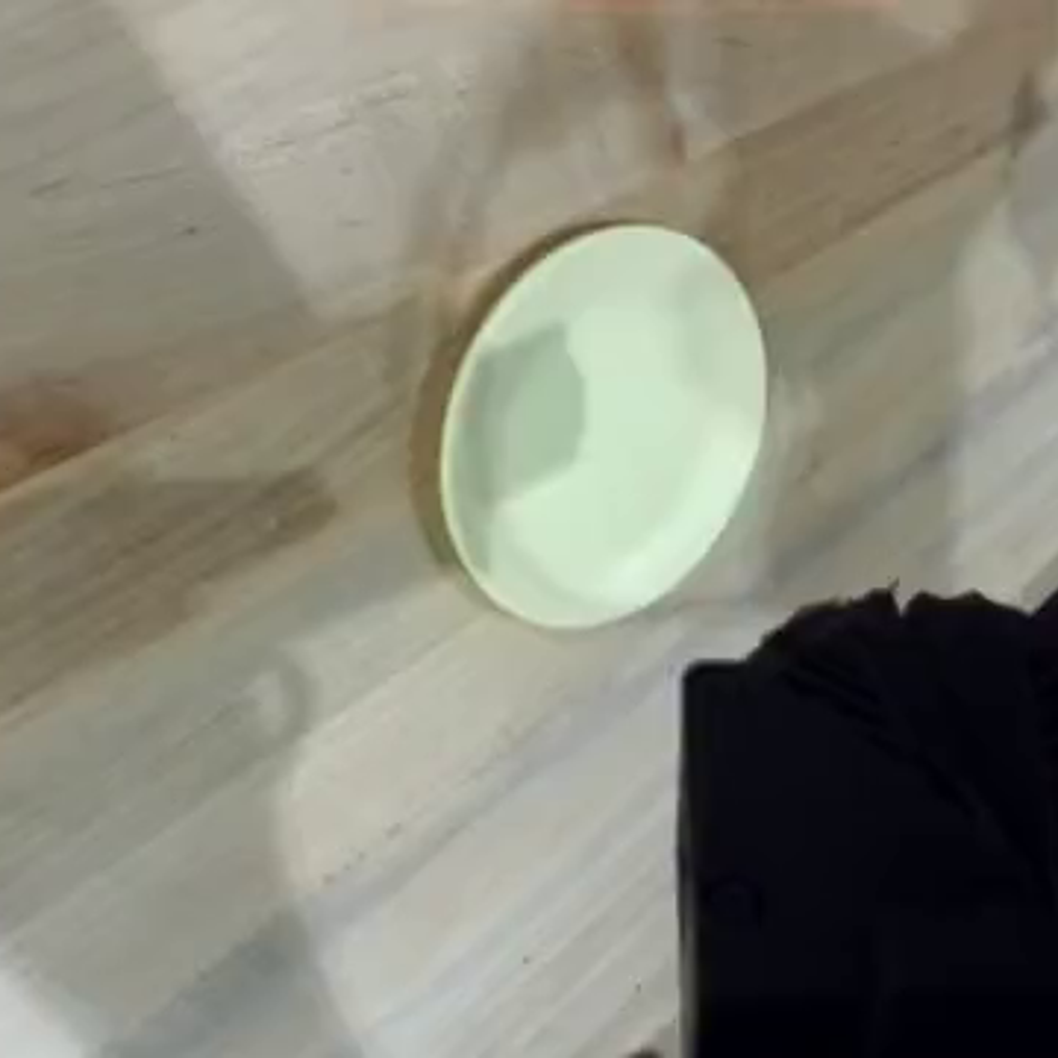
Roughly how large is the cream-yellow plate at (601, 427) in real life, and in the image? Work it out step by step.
True span: about 11.6 cm
Edges: (521, 619), (686, 236)
Span in pixels = sqrt((686 - 521)^2 + (619 - 236)^2) = 417 px
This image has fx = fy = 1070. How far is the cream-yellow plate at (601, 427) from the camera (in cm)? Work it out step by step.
Distance from the camera = focal length * true span / span in pixels = 1070 * 11.6 / 417 = 29.8 cm
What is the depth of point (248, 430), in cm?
23.7
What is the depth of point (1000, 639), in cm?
17.1
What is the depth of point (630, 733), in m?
0.361
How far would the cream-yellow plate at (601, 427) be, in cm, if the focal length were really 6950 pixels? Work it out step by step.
Distance from the camera = focal length * true span / span in pixels = 6950 * 11.6 / 417 = 193.3 cm
